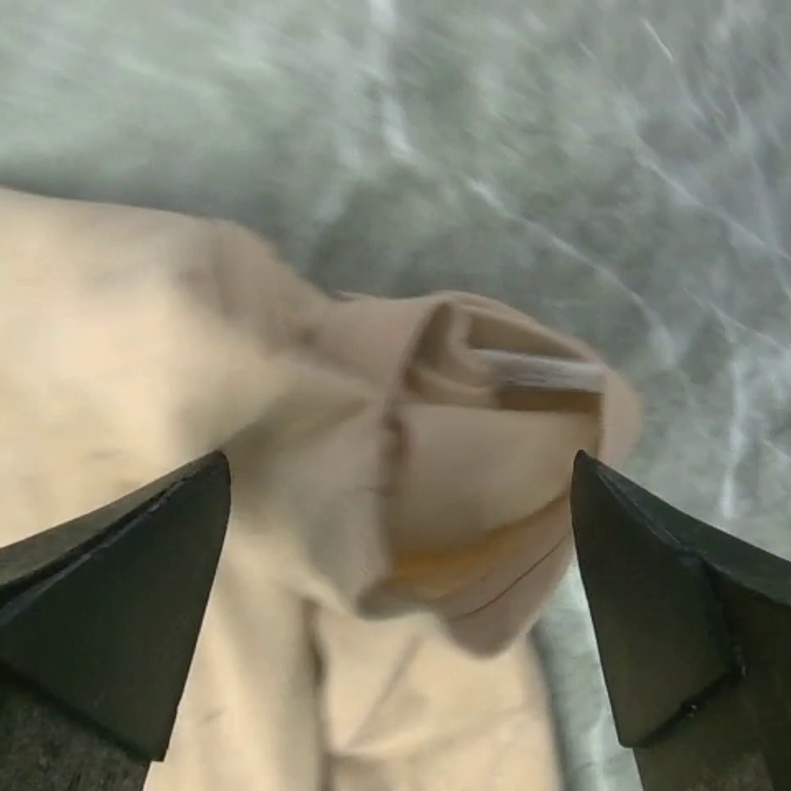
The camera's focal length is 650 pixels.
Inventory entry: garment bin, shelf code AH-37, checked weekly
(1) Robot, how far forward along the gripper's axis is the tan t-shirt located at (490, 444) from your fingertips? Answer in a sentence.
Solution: Measured along the approach axis, the fingertips are short of the tan t-shirt located at (490, 444) by 19 mm.
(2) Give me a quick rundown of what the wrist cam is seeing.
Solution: A piece of tan fabric, probably a garment, lies bunched up on a grey-green surface with pale marble-like veins. Two dark gripper fingers come in from the lower left and right, with a folded-open part of the cloth between them. The image is somewhat motion-blurred.
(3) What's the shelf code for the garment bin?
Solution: AH-37
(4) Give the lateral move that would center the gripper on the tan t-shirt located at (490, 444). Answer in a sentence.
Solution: Lining my fingers up with the tan t-shirt located at (490, 444) takes a sideways move of 24 mm right.
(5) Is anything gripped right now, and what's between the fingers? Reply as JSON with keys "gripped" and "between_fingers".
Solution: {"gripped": false, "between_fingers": "tan fabric"}
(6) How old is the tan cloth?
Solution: Can't tell its age from a photo.
